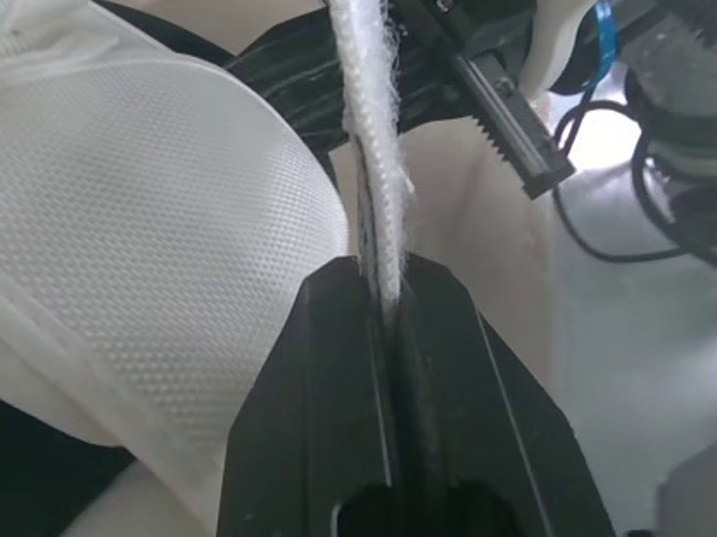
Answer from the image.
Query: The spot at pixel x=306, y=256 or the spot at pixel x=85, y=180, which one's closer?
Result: The spot at pixel x=85, y=180
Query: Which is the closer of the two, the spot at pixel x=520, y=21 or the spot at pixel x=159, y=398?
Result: The spot at pixel x=159, y=398
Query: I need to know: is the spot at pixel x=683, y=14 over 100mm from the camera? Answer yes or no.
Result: Yes
